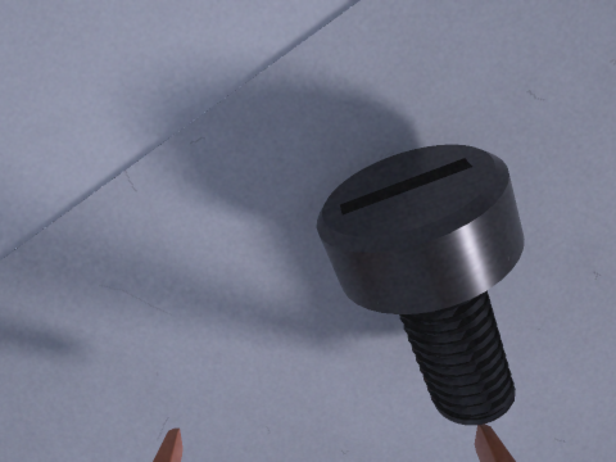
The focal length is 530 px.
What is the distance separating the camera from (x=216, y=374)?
0.493 ft

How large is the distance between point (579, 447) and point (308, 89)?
0.459 feet

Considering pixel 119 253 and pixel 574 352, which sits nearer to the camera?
pixel 119 253

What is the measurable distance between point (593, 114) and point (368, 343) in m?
0.077

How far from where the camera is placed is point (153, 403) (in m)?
0.154

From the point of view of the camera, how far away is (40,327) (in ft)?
0.459

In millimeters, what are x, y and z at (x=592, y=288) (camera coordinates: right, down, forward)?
(73, 15, 143)

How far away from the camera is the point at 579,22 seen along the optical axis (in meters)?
0.112

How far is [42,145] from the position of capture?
0.118 metres

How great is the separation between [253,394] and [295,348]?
0.069 feet

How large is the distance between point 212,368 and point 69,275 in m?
0.047

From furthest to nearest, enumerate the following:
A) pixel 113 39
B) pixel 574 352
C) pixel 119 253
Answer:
1. pixel 574 352
2. pixel 119 253
3. pixel 113 39

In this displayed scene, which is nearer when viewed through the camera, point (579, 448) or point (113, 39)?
point (113, 39)

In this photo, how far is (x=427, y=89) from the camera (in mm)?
116

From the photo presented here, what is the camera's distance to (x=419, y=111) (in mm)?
118

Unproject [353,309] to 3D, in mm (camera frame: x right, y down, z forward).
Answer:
(12, 21, 142)

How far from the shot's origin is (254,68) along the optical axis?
4.45 inches
